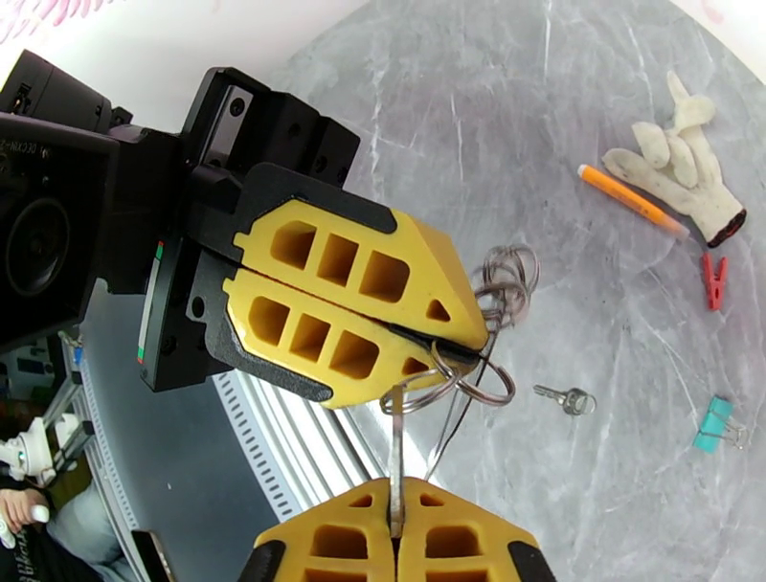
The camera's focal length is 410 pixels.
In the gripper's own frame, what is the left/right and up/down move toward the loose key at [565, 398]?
It's 155 millimetres right and 155 millimetres down in the gripper's frame.
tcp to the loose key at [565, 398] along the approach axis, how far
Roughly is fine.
Still 198 millimetres.
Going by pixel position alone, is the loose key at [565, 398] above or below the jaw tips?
In the picture, the loose key at [565, 398] is above the jaw tips.
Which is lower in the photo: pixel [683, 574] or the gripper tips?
In the photo, pixel [683, 574] appears lower than the gripper tips.
